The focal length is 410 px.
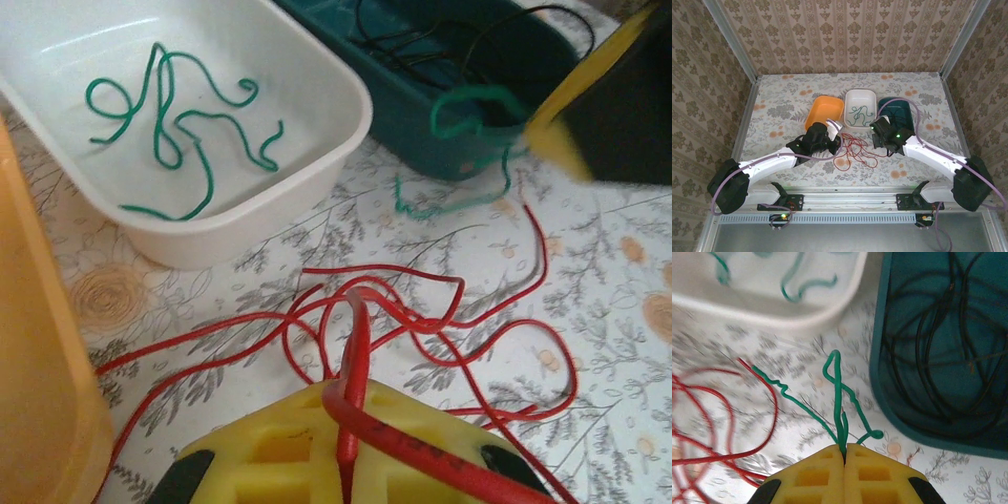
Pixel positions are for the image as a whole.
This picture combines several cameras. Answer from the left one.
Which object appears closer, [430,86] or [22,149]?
[22,149]

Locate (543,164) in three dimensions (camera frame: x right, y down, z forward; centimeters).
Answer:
(16.7, -7.3, 33.3)

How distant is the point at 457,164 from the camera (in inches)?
10.50

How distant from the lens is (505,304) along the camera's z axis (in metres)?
0.261

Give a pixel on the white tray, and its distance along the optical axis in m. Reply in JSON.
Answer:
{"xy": [355, 115], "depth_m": 0.242}

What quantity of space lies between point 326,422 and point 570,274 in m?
0.268

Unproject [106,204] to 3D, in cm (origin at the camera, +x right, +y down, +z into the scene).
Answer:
(-10.0, -2.1, 17.4)

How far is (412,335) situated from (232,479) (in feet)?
0.624

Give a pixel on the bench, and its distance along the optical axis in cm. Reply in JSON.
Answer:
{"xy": [609, 316], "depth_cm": 27.2}

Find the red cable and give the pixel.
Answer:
(357, 357)

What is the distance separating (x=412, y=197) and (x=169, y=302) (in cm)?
17.6

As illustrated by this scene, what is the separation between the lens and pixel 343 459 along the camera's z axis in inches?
2.48

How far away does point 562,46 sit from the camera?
0.305 m

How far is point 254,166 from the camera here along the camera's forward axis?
0.278 metres

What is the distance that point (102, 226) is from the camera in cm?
24.0

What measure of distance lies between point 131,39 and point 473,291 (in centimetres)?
31.7

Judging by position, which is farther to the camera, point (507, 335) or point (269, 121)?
point (269, 121)

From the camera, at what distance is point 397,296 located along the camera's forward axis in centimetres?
25.1

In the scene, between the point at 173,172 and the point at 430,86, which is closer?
the point at 173,172

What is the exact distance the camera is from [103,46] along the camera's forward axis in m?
0.304
